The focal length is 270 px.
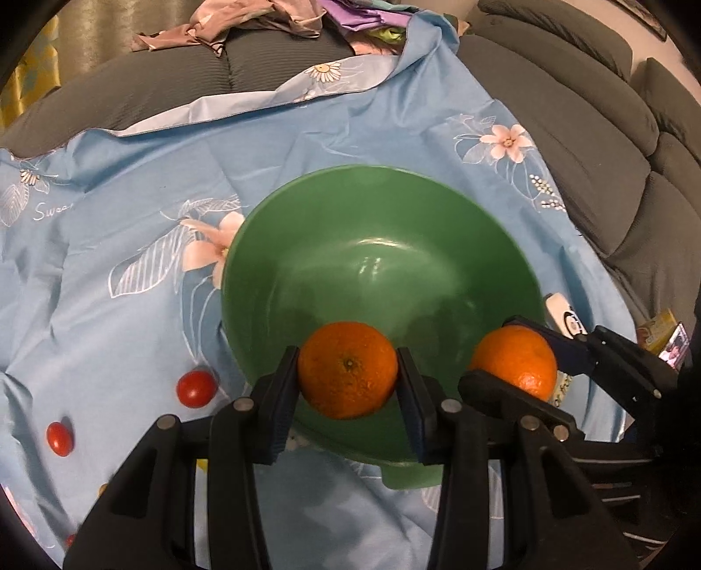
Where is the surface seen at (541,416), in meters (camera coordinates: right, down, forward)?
(0.069, 0.047, 0.072)

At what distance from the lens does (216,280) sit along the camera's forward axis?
0.580 feet

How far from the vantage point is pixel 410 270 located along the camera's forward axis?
0.246m

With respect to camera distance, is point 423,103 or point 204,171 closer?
point 204,171

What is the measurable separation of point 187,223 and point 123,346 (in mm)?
120

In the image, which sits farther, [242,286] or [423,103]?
[423,103]

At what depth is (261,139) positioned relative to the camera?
34.6 centimetres

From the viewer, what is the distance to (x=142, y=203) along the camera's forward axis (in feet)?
0.810

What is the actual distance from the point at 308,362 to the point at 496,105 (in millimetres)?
665

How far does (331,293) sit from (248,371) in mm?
111

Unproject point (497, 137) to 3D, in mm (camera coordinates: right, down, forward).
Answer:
(308, -316, 443)

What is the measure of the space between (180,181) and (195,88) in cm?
21.2

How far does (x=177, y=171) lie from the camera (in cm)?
28.7

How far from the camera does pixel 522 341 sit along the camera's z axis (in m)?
0.099

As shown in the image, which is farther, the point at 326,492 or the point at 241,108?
the point at 241,108

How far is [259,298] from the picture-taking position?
17.1 centimetres

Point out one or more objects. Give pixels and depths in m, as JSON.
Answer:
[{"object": "cherry tomatoes", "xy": [196, 388], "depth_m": 0.146}, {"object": "blue cloth", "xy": [132, 307], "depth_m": 0.171}]

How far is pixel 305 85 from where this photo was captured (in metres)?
0.372
